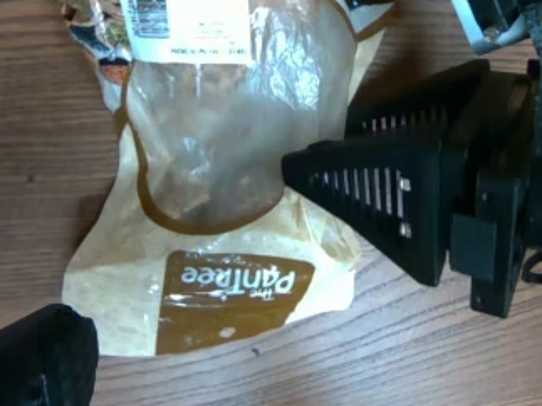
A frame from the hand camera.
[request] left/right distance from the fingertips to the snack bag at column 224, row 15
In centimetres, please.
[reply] From here, 4.9 cm to the left.
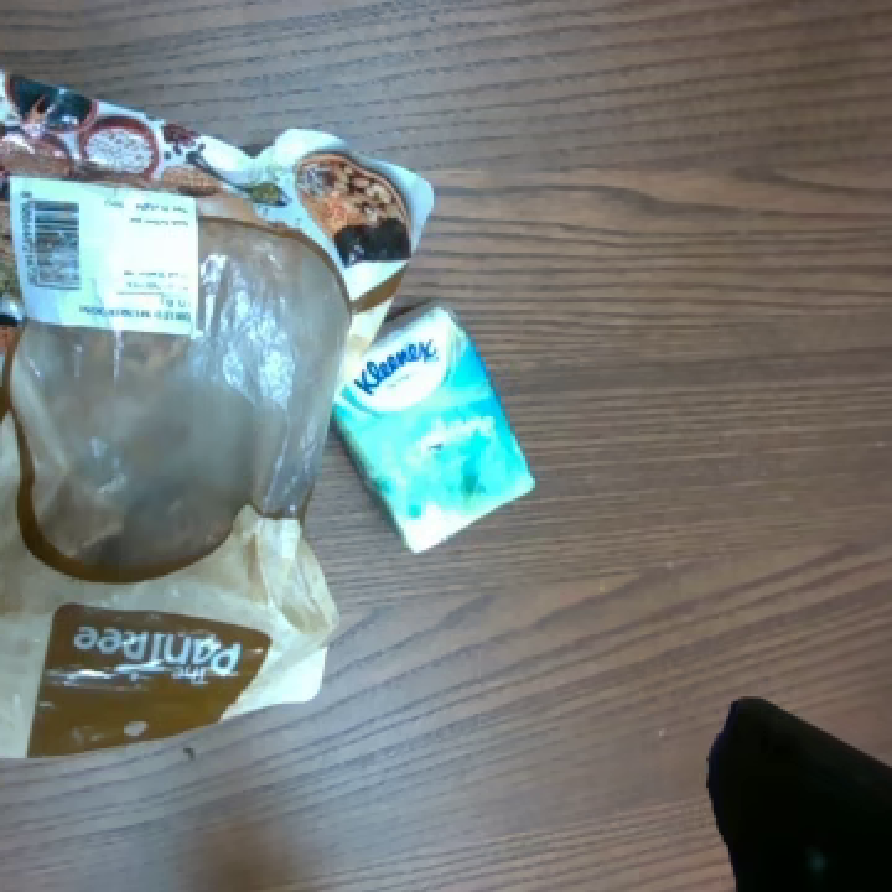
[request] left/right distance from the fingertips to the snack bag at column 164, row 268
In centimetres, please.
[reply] From here, 4.4 cm to the left.
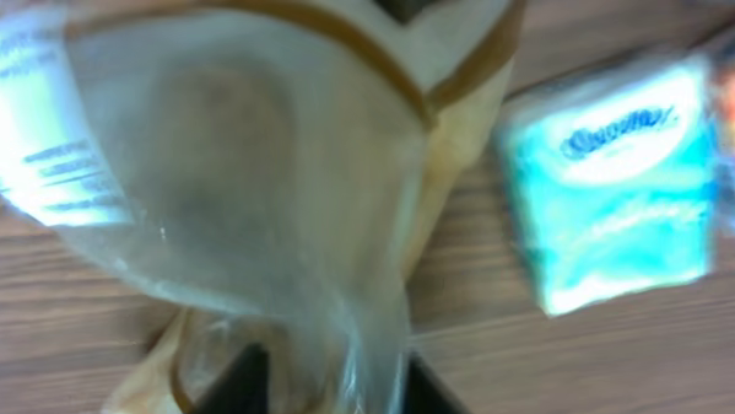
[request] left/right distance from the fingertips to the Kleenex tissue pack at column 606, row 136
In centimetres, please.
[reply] From here, 7.4 cm to the right.
